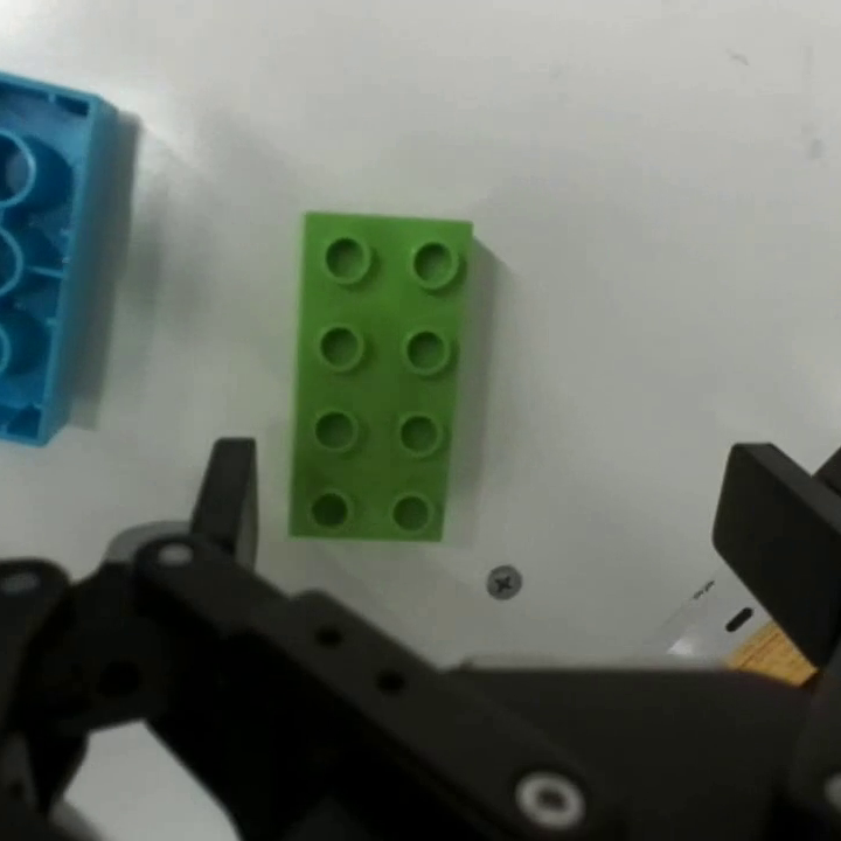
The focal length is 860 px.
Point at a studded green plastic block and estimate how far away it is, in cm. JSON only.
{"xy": [383, 393], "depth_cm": 17.0}
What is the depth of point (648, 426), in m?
0.191
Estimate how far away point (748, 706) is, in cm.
9.0
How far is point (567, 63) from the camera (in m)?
0.171
